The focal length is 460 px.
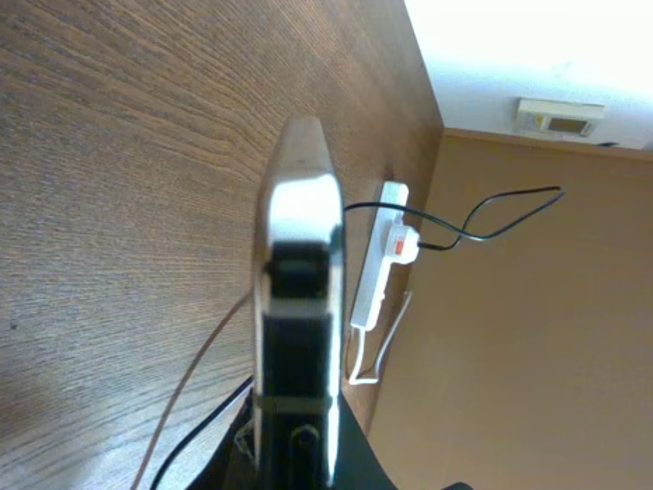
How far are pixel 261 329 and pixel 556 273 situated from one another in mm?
916

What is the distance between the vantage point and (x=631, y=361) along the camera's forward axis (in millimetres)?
823

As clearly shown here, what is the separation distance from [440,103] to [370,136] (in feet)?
1.212

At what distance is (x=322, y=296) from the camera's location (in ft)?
0.207

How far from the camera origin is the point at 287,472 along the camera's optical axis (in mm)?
61

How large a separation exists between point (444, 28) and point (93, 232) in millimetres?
526

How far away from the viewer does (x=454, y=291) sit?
921 mm

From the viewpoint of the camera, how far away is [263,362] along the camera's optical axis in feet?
0.206

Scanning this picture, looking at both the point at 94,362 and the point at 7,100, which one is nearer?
the point at 7,100

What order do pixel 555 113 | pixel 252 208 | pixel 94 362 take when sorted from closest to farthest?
1. pixel 94 362
2. pixel 252 208
3. pixel 555 113

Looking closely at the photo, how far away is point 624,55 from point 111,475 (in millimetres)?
672

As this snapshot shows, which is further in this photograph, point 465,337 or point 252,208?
point 465,337

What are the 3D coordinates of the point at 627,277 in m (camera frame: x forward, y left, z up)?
(0.835, -0.537, -0.058)

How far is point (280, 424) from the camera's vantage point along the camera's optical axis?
63 mm

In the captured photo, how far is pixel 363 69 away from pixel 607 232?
64.0 cm

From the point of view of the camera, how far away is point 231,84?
258mm

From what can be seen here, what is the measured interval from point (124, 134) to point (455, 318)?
823mm

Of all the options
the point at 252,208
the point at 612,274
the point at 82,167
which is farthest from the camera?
the point at 612,274

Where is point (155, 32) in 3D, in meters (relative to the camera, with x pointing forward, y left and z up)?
(0.198, 0.076, 0.094)

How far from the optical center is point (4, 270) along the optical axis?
0.157 meters

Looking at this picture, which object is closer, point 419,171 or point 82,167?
point 82,167

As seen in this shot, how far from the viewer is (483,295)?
35.57 inches

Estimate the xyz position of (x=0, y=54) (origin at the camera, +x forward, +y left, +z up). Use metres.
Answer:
(0.141, 0.105, 0.061)
